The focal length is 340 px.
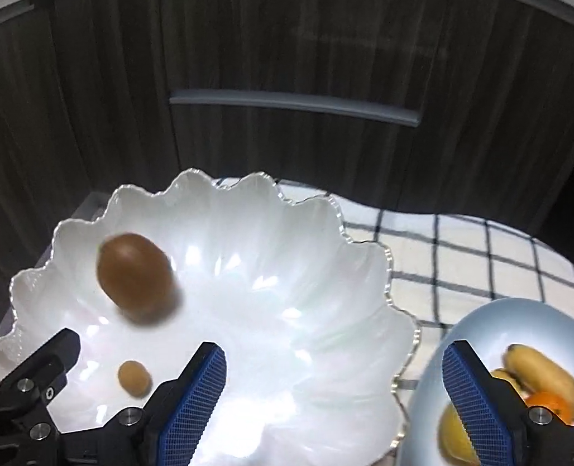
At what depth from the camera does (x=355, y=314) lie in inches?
9.13

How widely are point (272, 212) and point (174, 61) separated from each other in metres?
0.626

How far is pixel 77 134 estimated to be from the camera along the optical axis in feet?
2.963

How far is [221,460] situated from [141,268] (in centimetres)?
14.2

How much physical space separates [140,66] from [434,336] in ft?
2.753

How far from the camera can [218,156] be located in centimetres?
87.4

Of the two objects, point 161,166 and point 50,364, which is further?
point 161,166

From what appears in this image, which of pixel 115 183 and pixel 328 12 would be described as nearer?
pixel 328 12

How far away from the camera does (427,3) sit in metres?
0.513

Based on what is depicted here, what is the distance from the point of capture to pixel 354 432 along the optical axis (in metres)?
0.167

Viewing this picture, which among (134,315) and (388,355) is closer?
(388,355)

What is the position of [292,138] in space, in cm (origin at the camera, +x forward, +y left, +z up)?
(79.6, -0.9, 22.3)

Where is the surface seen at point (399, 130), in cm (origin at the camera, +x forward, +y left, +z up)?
(71.9, -24.6, 23.4)

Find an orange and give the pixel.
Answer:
(549,402)

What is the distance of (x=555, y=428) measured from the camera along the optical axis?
5.1cm

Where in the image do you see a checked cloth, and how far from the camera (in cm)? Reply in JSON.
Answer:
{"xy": [474, 260], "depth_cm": 31.0}

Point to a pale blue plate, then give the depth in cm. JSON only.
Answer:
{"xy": [491, 316], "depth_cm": 24.0}

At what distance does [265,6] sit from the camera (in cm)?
59.1

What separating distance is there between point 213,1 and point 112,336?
66.6 cm

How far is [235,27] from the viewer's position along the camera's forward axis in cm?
63.2
